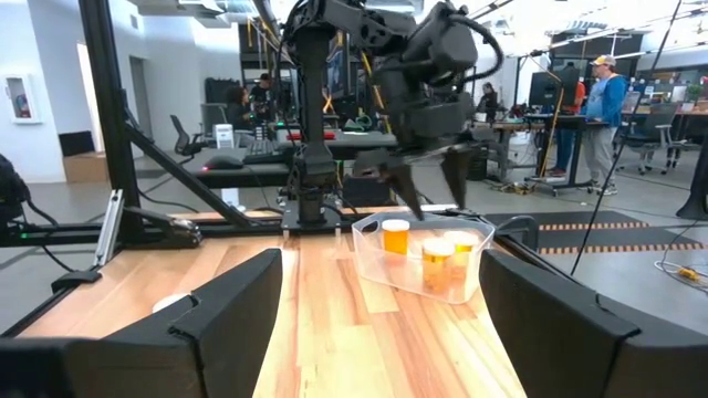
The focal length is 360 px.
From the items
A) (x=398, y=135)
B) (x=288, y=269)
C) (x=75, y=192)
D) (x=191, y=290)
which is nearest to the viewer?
(x=398, y=135)

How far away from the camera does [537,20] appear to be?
489.5cm

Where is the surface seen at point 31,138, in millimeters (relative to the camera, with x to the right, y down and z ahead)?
(-3728, -718, 4114)

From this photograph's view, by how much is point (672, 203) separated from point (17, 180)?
16.640 ft

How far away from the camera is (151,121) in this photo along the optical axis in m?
5.10

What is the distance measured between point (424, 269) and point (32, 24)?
531.4cm

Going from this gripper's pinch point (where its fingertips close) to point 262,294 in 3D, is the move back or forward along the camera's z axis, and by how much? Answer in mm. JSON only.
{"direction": "back", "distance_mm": 22}

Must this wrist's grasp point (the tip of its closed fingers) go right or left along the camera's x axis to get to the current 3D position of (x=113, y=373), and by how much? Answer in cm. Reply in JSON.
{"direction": "left", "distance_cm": 3.8}

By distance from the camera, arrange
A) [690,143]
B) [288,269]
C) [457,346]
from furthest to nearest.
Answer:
1. [690,143]
2. [288,269]
3. [457,346]

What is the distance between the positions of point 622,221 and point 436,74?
378.1cm

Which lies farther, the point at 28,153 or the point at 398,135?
the point at 28,153

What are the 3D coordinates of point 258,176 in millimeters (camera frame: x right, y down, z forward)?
(-289, -74, 1099)

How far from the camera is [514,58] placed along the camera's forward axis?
16.176 ft

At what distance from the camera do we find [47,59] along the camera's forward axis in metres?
4.04

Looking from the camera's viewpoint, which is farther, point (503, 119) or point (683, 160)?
point (683, 160)

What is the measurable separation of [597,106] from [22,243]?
15.539 feet

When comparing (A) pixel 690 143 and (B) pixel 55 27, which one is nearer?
(B) pixel 55 27

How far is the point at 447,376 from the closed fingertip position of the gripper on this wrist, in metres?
0.32

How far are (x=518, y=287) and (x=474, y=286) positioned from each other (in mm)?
461

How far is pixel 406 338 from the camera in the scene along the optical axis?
1.395 feet

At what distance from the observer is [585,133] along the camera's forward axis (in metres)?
4.07

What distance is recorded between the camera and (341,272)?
0.59 m

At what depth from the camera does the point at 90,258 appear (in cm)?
70.2

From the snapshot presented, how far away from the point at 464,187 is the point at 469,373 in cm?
22.3

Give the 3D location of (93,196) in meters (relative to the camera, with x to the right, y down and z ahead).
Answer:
(-2.832, -0.047, 3.876)

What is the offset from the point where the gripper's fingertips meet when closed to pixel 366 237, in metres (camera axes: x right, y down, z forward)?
(0.015, 0.048, 0.540)

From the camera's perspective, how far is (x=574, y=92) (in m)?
3.89
